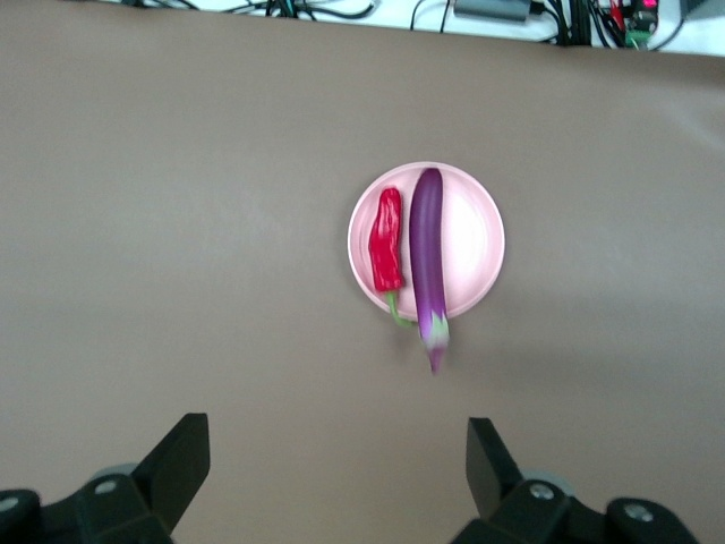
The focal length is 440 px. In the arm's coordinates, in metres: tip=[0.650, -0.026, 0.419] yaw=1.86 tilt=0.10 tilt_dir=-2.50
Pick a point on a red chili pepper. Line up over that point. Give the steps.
Red chili pepper: at (383, 244)
Spot straight below the gripper: (370, 323)
Error right in the image: about 0.019 m
Error up in the image: about 0.104 m
Image right, in the arm's axes = (cos(yaw), sin(yaw)) = (cos(1.86), sin(1.86)) = (-0.285, 0.958)
Image up, in the arm's axes = (-sin(yaw), cos(yaw)) = (-0.958, -0.285)
Move = error right * image right + error up * image up = 0.019 * (-0.285, 0.958) + 0.104 * (-0.958, -0.285) = (-0.105, -0.011) m
Target = tip + move = (0.650, -0.026) + (-0.105, -0.011) = (0.545, -0.037) m
Distance to move = sqrt((-0.105)^2 + (-0.011)^2) = 0.106 m
Lined up before moving (within 0.02 m)? 0.106 >= 0.02, so no
